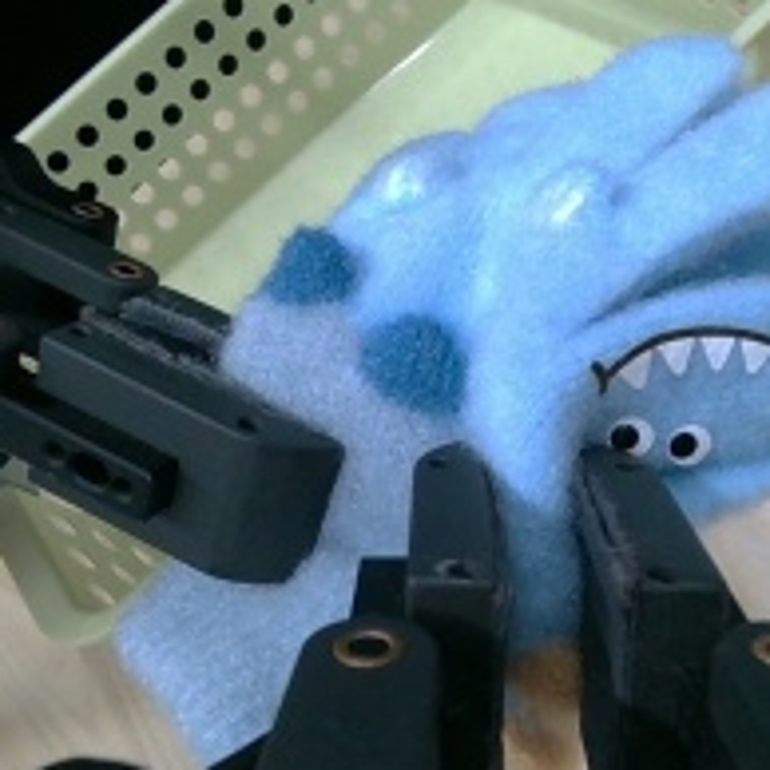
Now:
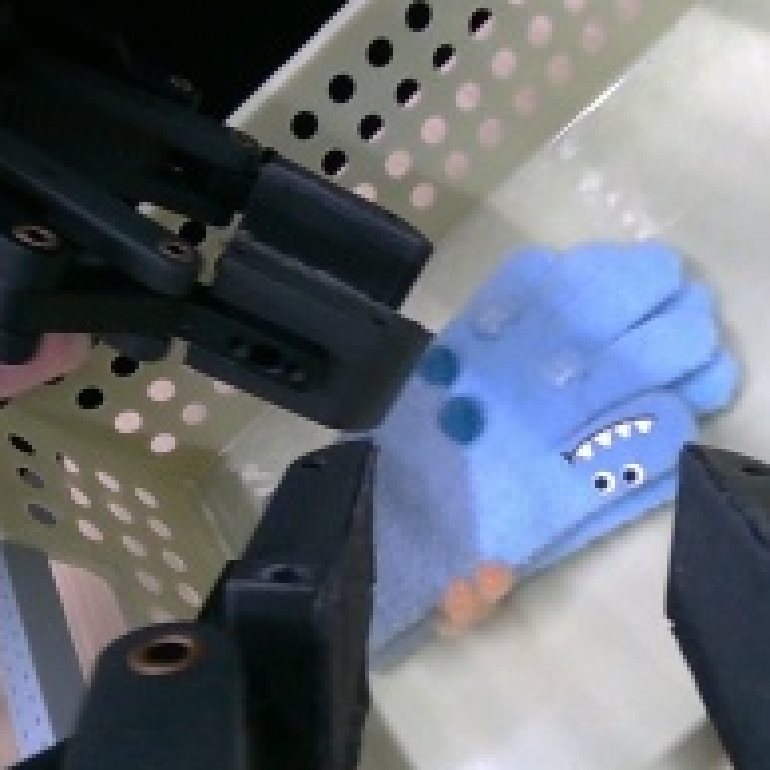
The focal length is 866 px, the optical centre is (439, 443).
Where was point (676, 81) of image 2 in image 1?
[467, 46]
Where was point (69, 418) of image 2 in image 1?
out of view
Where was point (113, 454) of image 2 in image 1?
hidden
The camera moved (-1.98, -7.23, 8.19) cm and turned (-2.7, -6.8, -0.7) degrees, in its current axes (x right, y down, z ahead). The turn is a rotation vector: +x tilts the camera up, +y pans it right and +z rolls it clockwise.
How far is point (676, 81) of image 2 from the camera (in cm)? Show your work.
In image 1: (467, 46)
Lens distortion: small
With the camera's turn undone = (467, 46) rotated by (2.7, 6.8, 0.7) degrees = (578, -8)
Parallax in x = 578 - 676 = -98 px
Pixels from centre = 578 - 439 = 139 px
Depth = (focal length * move right - pixels from centre * move ahead) / parallax = (866 * (-1.98) - 139 * 8.19) / (-98) = (-1714.68 - 1138.41) / (-98) = -2853.09 / (-98) = 29.1 cm
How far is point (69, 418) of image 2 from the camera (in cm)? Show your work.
In image 1: out of view, so can't triangulate
Depth by eye: about 26.8 cm
